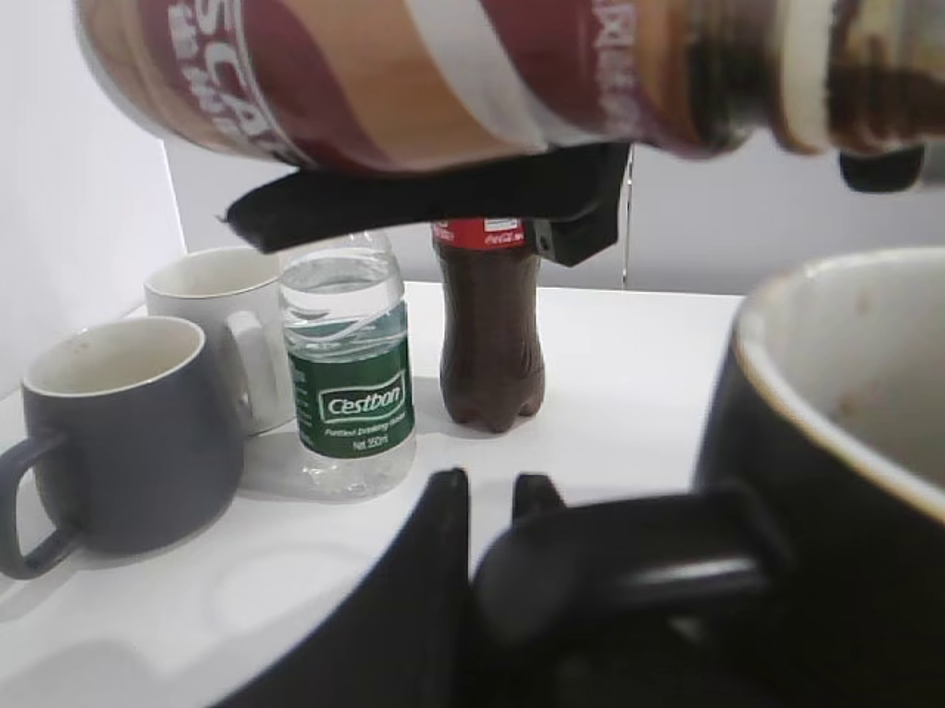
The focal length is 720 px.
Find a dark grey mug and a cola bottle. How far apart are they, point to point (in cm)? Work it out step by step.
Dark grey mug: pixel (127, 434), depth ≈ 30.9 cm
Cola bottle: pixel (489, 323), depth ≈ 39.4 cm
Gap across the image ≈ 16.2 cm
Depth gap = 39.4 - 30.9 = 8.5 cm
Distance = √(gap across the image² + depth gap²) = √(16.2² + 8.5²) = 18.3 cm
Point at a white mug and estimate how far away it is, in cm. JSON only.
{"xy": [222, 317], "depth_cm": 38.6}
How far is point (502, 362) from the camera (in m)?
0.404
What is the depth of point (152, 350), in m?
0.363
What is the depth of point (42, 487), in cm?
31.9
